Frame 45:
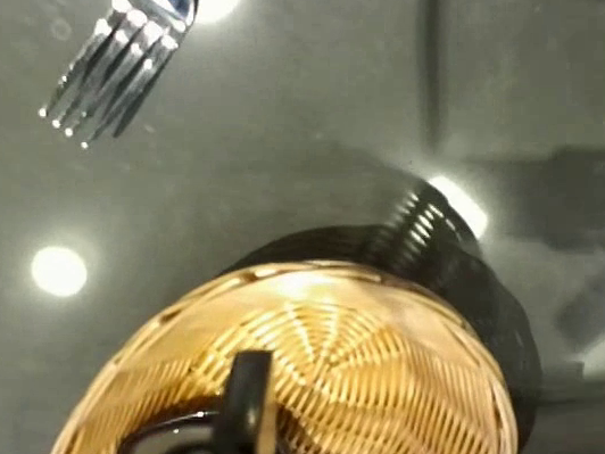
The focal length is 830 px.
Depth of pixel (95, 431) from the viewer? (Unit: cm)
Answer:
31.4
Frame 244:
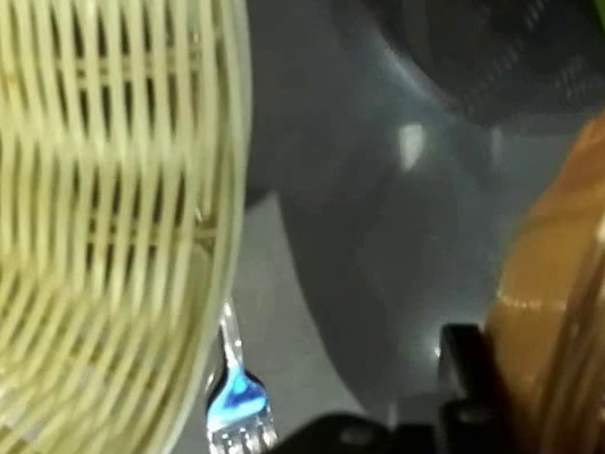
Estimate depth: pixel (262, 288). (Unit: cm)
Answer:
29.4
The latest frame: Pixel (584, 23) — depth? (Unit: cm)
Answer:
32.9
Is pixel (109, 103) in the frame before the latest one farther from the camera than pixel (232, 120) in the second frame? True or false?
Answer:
True.
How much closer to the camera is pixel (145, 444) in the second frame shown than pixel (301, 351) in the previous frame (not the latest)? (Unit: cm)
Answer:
16.2
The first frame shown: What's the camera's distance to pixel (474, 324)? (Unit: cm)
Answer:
34.1
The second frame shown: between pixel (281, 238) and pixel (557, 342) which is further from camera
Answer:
pixel (281, 238)
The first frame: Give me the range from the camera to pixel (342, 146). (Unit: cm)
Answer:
31.8
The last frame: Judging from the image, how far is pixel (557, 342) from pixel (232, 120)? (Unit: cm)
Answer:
8.3
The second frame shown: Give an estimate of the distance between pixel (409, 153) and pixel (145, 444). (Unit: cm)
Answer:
16.4
